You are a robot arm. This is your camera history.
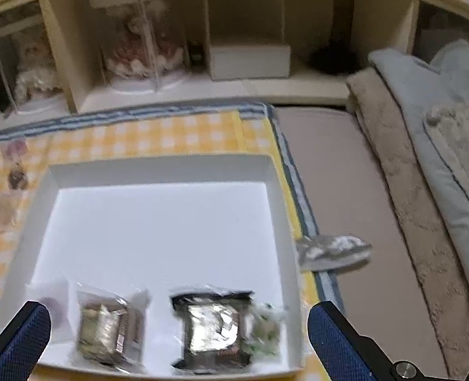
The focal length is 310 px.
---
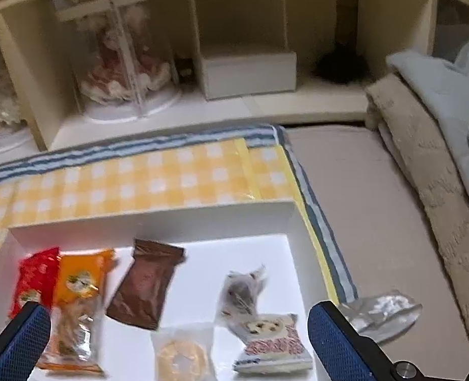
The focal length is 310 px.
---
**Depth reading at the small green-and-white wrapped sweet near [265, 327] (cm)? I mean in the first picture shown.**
27.0 cm

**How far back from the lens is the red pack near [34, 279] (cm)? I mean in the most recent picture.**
24.7 cm

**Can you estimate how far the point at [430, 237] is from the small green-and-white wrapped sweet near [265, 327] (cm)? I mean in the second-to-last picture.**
25.3 cm

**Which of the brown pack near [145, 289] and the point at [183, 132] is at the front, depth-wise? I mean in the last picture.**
the brown pack near [145, 289]

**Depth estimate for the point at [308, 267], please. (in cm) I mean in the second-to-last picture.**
34.0 cm

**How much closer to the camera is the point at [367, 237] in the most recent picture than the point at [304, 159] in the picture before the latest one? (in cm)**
13.9 cm

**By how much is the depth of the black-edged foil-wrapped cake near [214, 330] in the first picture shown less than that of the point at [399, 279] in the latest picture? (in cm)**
4.9 cm

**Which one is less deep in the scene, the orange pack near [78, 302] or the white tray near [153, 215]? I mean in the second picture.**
the orange pack

